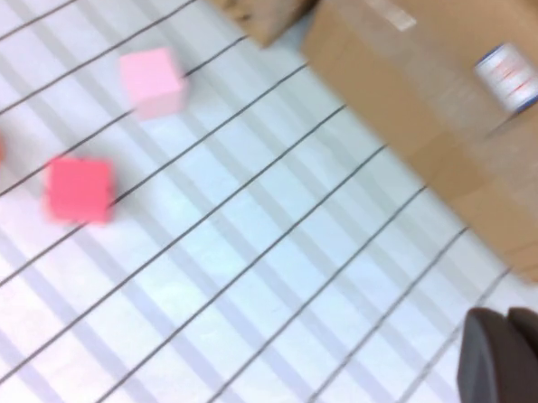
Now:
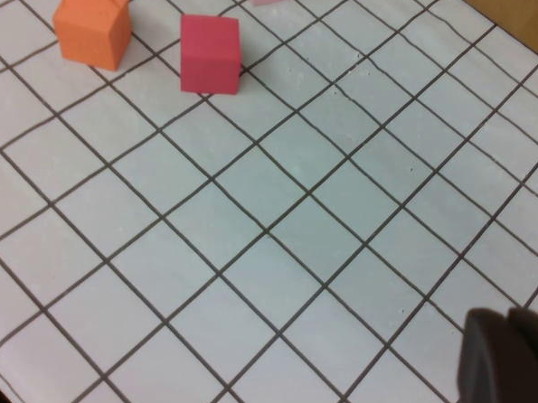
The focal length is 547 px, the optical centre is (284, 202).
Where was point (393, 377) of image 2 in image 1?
out of view
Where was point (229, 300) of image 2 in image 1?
out of view
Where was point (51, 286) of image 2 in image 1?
out of view
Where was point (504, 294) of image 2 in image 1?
out of view
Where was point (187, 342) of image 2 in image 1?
out of view
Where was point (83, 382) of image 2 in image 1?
out of view
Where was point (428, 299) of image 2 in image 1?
out of view
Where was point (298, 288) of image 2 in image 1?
out of view
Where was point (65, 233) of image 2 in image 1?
out of view
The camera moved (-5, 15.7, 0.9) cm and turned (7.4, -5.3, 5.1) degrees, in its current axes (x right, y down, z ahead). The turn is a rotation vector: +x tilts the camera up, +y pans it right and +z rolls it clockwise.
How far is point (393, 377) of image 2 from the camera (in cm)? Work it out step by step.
In image 1: out of view, so can't triangulate
Depth by eye ≈ 30.8 cm
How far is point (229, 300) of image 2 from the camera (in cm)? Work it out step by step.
In image 1: out of view, so can't triangulate
Depth by eye ≈ 31.1 cm
